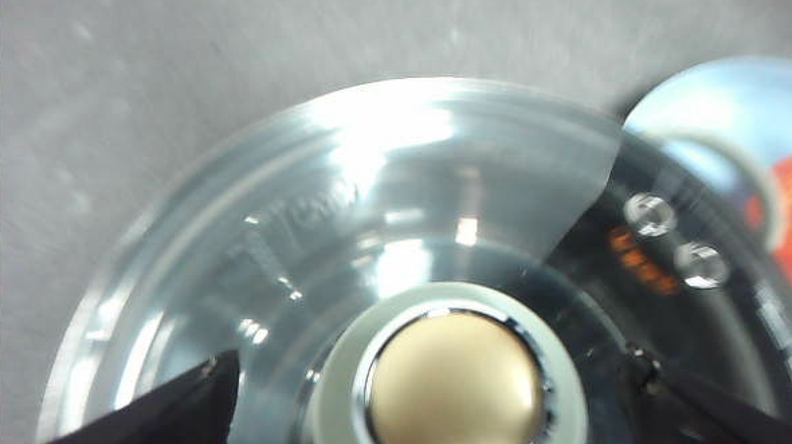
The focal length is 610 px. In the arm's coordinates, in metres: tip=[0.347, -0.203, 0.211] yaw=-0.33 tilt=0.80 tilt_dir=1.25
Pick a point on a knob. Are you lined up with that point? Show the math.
Knob: at (455, 405)
Spot straight below the gripper: (431, 369)
Error right in the image ≈ 0.006 m
Error up in the image ≈ -0.008 m
Image right, in the arm's axes = (cos(yaw), sin(yaw)) = (cos(-0.33), sin(-0.33)) = (0.946, -0.324)
Image up, in the arm's axes = (-sin(yaw), cos(yaw)) = (0.324, 0.946)
Move = error right * image right + error up * image up = 0.006 * (0.946, -0.324) + (-0.008) * (0.324, 0.946) = (0.003, -0.010) m
Goal = tip + move = (0.347, -0.203) + (0.003, -0.010) = (0.350, -0.213) m
Length of the move = sqrt(0.003^2 + (-0.010)^2) = 0.010 m
Lined up (within 0.02 m)? 0.010 < 0.02, so yes
